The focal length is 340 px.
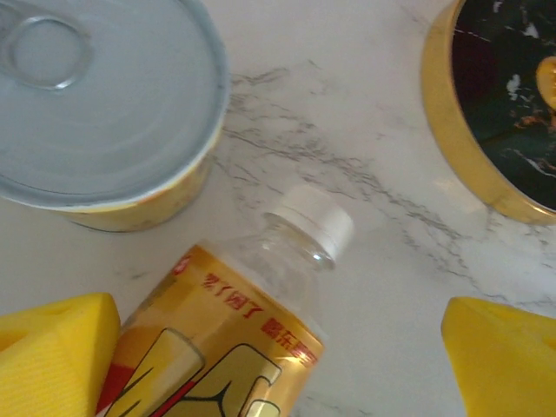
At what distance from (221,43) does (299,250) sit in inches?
2.67

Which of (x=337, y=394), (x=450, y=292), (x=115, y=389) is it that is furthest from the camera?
(x=450, y=292)

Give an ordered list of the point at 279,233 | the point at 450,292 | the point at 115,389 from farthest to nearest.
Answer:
1. the point at 450,292
2. the point at 279,233
3. the point at 115,389

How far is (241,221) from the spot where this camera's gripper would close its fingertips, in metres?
0.064

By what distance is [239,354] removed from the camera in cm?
8.8

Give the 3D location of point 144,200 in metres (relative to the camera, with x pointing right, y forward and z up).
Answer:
(-0.034, 0.089, 0.002)

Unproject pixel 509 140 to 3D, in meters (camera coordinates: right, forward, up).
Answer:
(0.120, 0.174, 0.035)

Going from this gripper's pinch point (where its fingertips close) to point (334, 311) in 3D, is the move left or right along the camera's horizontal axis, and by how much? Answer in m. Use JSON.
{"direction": "right", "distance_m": 0.025}

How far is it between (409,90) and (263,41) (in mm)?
84

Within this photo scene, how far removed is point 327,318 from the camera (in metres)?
0.155

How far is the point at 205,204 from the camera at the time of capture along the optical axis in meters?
0.150

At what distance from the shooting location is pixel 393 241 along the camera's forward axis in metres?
0.170

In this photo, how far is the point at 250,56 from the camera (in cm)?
16.6

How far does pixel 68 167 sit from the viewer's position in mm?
83

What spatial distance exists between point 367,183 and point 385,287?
2.03 inches

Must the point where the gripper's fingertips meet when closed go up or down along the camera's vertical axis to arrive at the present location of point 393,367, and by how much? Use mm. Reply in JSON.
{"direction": "down", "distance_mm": 47}

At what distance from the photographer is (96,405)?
0.275 feet

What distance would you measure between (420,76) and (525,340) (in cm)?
16.2

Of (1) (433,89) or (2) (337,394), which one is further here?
(1) (433,89)

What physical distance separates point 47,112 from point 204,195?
73mm

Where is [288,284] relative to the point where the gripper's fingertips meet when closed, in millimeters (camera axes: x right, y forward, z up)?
(3, 14, 5)

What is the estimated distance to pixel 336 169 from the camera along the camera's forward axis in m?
0.169

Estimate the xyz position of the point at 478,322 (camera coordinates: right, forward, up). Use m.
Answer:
(0.049, 0.081, -0.028)

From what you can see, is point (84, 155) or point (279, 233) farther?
point (279, 233)

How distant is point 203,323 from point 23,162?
0.194 feet

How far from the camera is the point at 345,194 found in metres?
0.167

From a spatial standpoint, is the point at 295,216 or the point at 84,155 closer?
the point at 84,155
